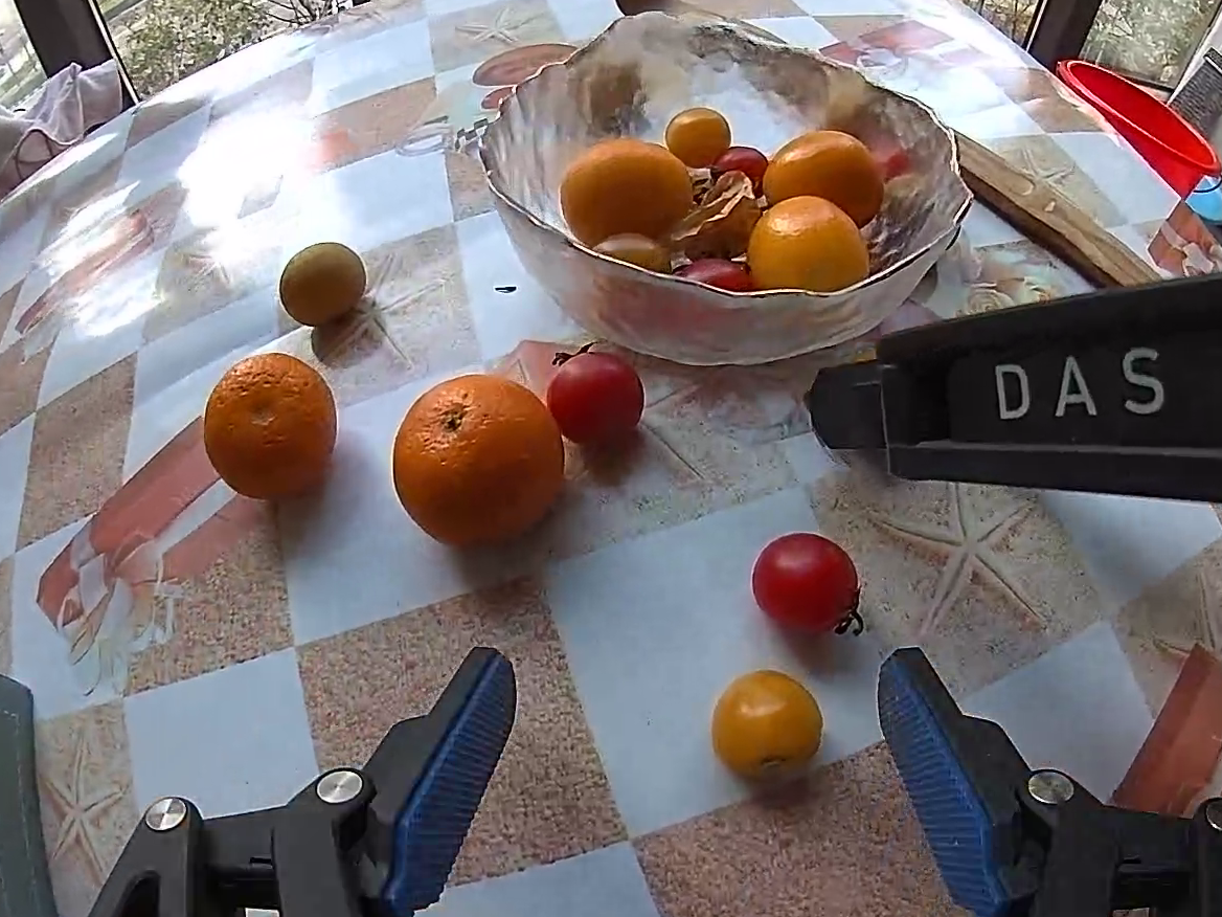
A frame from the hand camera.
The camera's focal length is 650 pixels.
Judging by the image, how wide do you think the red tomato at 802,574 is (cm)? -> 2.2 centimeters
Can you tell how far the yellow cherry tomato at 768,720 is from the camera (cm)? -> 11.5 centimeters
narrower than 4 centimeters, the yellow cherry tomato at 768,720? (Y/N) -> Y
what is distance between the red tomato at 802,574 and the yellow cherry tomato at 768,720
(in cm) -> 3.0 centimeters
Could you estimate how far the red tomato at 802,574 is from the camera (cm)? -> 12.8 centimeters
